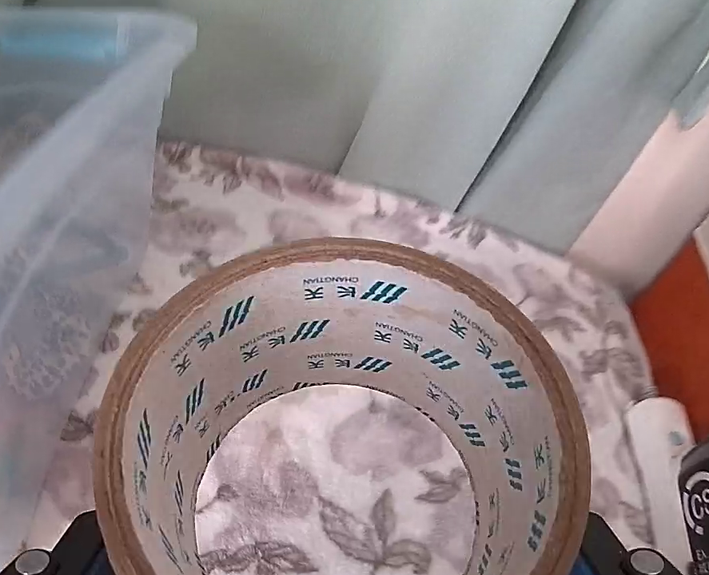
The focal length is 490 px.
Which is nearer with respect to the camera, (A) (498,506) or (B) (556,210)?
(A) (498,506)

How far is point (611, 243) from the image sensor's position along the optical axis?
453mm

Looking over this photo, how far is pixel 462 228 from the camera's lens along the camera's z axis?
1.412 ft

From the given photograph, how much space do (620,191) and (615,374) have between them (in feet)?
0.58

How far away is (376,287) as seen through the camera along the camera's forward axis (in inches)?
4.18

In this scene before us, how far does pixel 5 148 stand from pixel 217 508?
0.30 meters

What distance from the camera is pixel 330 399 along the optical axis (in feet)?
0.92

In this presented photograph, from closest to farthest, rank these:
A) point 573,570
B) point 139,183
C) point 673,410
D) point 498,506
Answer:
point 573,570, point 498,506, point 139,183, point 673,410

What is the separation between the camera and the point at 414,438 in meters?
0.28

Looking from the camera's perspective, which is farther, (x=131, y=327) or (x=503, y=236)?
(x=503, y=236)

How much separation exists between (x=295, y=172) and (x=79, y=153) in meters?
0.29

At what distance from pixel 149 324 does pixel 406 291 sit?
0.176 ft

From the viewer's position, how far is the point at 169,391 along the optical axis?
3.56 inches

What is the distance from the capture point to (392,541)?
22.9 cm

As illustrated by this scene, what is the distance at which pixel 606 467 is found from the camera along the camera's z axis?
29.8 centimetres

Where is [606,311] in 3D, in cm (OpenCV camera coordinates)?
(24.3, 1.8, 42.8)

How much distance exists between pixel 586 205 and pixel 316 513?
1.189 ft

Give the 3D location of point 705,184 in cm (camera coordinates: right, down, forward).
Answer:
(33.7, -10.7, 37.5)

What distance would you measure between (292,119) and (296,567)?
325mm

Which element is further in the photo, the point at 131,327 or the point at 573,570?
the point at 131,327

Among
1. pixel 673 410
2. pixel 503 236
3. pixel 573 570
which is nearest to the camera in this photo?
pixel 573 570

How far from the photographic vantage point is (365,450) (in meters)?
0.26

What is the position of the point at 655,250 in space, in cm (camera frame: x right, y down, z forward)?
(31.1, -4.4, 43.6)
